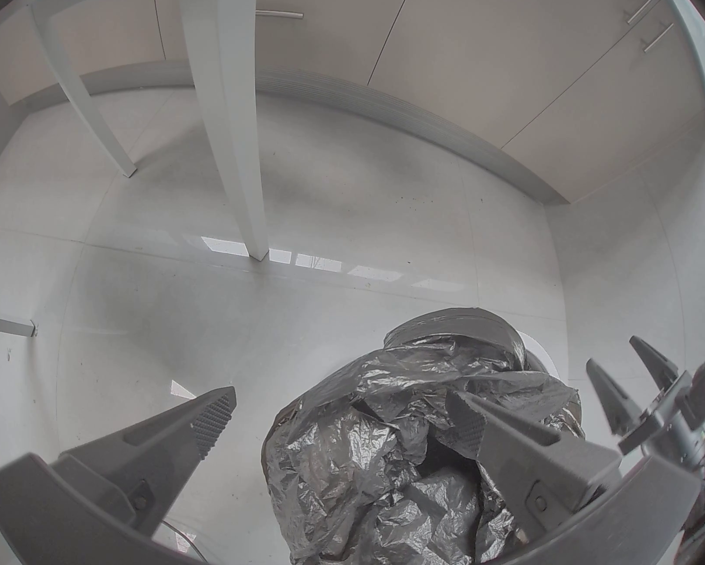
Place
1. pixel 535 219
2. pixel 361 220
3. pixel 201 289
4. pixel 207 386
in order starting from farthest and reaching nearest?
pixel 535 219 → pixel 361 220 → pixel 201 289 → pixel 207 386

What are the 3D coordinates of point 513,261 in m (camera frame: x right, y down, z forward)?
(0.448, -0.058, 0.555)

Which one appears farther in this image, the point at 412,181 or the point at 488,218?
the point at 488,218

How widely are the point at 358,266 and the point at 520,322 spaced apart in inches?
18.06

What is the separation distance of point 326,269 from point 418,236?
21.3cm

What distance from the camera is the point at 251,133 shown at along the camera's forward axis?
13.0 centimetres

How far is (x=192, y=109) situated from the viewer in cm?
36.8

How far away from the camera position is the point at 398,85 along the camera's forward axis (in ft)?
1.240

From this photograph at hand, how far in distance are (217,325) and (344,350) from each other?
0.200 metres

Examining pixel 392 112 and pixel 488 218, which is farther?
pixel 488 218

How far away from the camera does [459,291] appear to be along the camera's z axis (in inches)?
18.02

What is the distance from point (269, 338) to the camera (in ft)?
1.050

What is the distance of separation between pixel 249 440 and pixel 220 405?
0.931 feet

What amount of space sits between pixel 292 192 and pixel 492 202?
0.566m

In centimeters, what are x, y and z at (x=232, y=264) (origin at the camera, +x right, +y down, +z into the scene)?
(-18.9, -2.9, 32.8)

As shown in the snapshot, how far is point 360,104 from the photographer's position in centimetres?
48.0

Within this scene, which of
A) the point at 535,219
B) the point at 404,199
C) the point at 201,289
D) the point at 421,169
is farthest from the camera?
the point at 535,219

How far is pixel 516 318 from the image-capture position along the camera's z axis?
50.4cm

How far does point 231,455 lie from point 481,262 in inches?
24.53

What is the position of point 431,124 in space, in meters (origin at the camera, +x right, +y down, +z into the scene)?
(0.215, -0.415, 0.508)

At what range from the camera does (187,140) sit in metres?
0.349

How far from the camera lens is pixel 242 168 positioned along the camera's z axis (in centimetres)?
15.4

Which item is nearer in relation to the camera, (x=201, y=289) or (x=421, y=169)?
(x=201, y=289)
